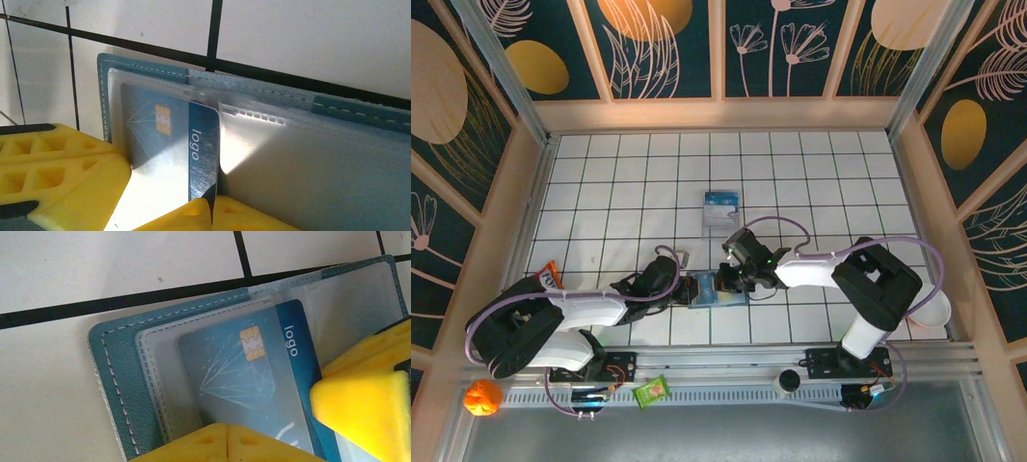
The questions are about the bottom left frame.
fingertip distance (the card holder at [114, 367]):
1.6 inches
